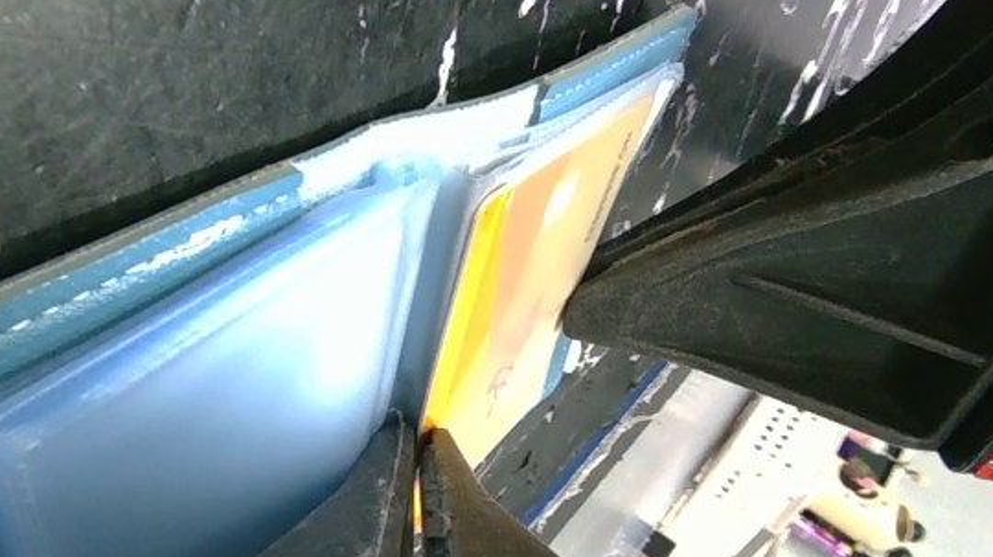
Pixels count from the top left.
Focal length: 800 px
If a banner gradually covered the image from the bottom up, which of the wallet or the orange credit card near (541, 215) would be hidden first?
the wallet

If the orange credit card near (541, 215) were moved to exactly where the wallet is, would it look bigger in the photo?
yes

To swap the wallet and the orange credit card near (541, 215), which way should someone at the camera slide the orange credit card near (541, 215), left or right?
left

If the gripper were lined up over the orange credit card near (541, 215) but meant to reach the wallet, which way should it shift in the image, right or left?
left

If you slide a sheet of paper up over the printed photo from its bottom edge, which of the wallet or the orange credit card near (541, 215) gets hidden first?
the wallet

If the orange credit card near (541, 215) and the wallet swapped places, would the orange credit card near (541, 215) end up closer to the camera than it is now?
yes

